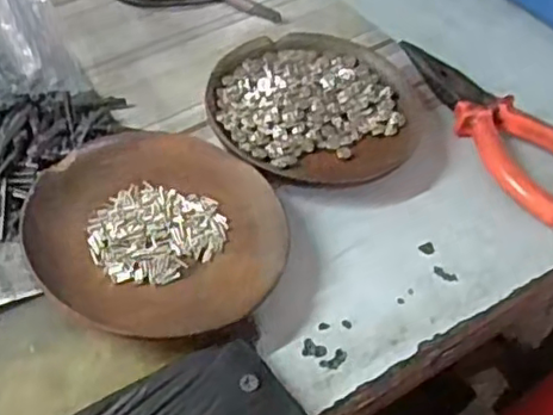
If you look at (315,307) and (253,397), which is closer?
(253,397)

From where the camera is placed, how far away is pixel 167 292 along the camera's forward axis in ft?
1.002

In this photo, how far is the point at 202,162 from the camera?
0.354m

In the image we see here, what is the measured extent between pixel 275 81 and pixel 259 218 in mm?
95

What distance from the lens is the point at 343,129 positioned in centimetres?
38.6

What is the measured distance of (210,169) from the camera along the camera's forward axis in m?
0.352

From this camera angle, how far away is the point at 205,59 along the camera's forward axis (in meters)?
0.422

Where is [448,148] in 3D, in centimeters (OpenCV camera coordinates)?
(9.2, -3.2, 39.9)

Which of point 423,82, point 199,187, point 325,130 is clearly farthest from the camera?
point 423,82

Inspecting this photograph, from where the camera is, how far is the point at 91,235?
317 mm

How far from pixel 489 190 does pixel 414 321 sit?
0.094m

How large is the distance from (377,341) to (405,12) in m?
0.257

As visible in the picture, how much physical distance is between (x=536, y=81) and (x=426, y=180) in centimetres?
12.8

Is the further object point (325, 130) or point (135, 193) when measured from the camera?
point (325, 130)

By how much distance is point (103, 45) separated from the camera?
42.6cm

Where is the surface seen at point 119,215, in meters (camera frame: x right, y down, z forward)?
(-0.072, 0.004, 0.327)

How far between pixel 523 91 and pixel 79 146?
27.0cm

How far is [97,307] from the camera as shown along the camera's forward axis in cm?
29.2

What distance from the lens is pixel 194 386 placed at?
0.915 feet

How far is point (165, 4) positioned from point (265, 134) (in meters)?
0.146

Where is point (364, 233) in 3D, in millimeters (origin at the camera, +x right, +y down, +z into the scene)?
(42, 12, 353)

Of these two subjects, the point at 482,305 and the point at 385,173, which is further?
the point at 385,173

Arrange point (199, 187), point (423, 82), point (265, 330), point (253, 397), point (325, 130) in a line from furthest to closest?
point (423, 82) → point (325, 130) → point (199, 187) → point (265, 330) → point (253, 397)
